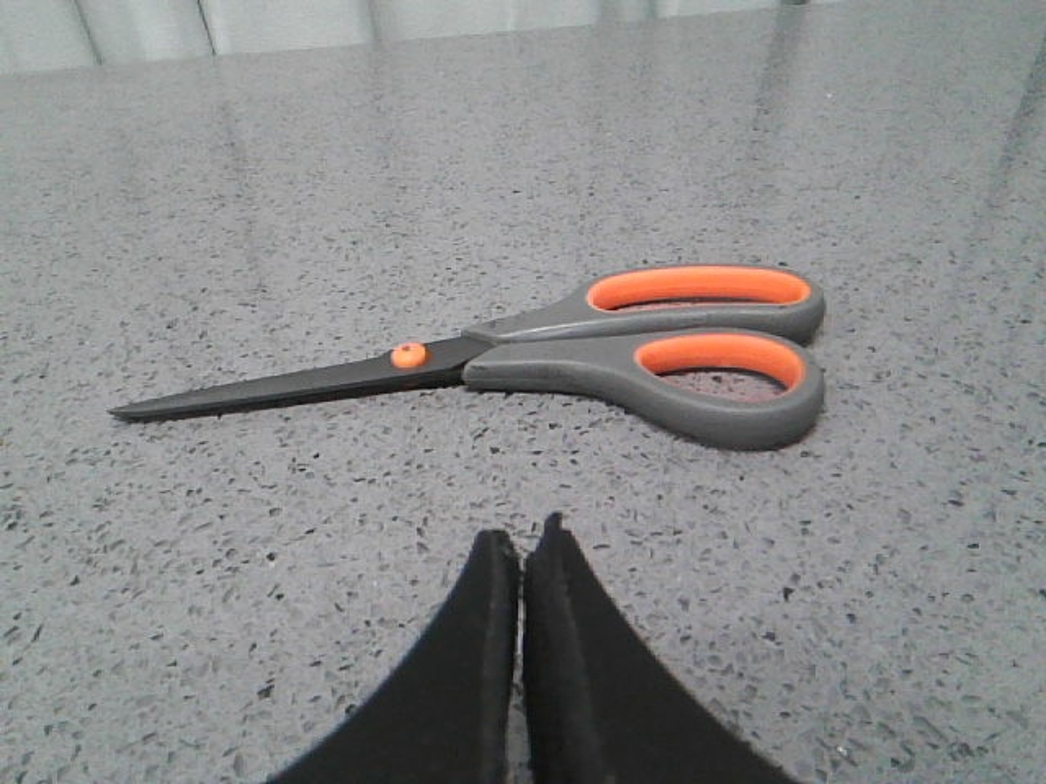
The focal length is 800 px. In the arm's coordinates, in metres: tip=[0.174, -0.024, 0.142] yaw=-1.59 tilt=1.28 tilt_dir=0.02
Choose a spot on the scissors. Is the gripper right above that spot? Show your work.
Scissors: pixel (633, 327)
Spot straight below the gripper: (541, 733)
Gap right in the image ≈ 0.029 m
Gap up in the image ≈ 0.116 m
Image right, in the arm's axes = (cos(yaw), sin(yaw)) = (cos(-1.59), sin(-1.59)) = (-0.019, -1.000)
Image up, in the arm's axes = (-sin(yaw), cos(yaw)) = (1.000, -0.019)
Move = gap right × image right + gap up × image up = 0.029 × (-0.019, -1.000) + 0.116 × (1.000, -0.019) = (0.115, -0.031) m
Goal = tip + move = (0.174, -0.024) + (0.115, -0.031) = (0.289, -0.055) m
Distance to move = √(0.115² + (-0.031)²) = 0.119 m
Lined up (within 0.02 m)? 0.119 ≥ 0.02, so no
